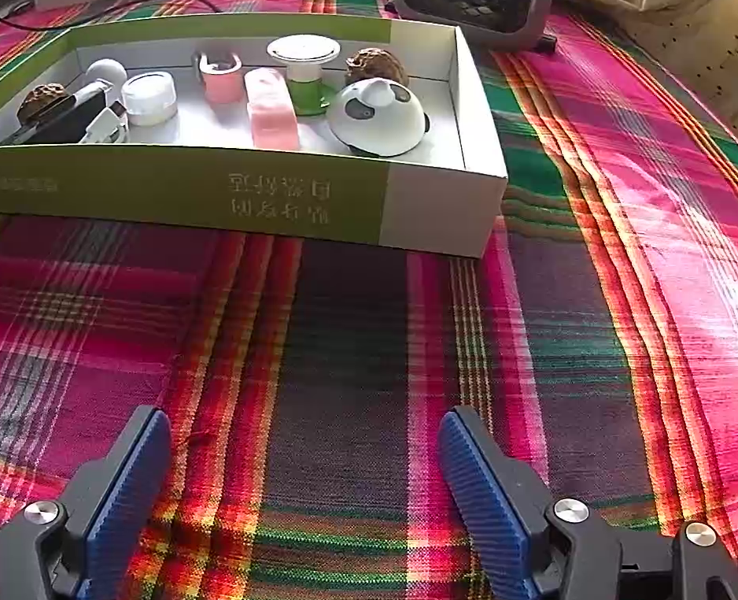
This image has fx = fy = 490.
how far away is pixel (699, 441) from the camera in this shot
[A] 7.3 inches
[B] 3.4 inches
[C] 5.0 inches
C
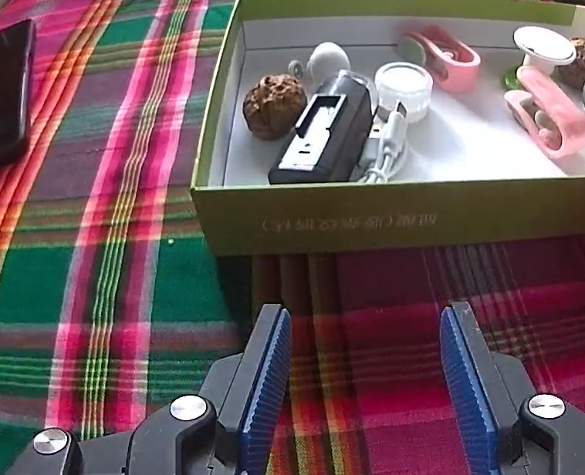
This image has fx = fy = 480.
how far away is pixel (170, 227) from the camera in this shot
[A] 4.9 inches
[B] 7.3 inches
B
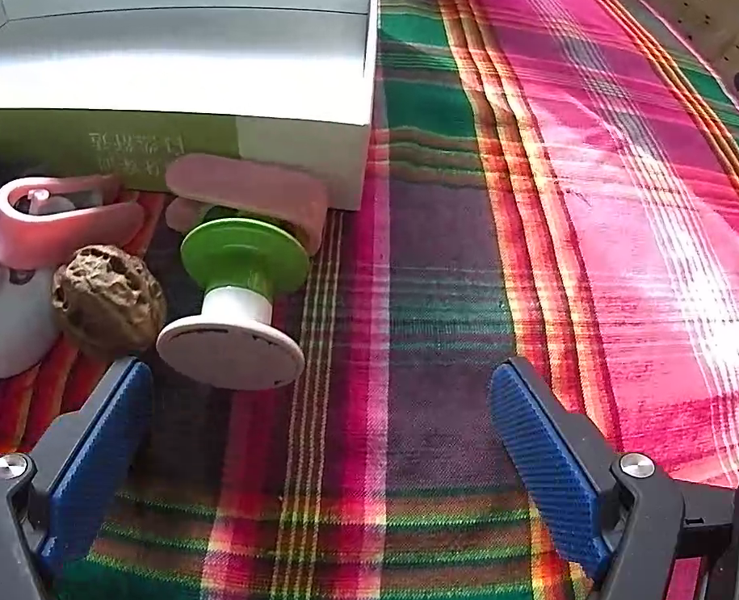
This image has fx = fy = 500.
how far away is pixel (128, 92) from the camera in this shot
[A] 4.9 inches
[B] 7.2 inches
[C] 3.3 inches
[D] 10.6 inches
B
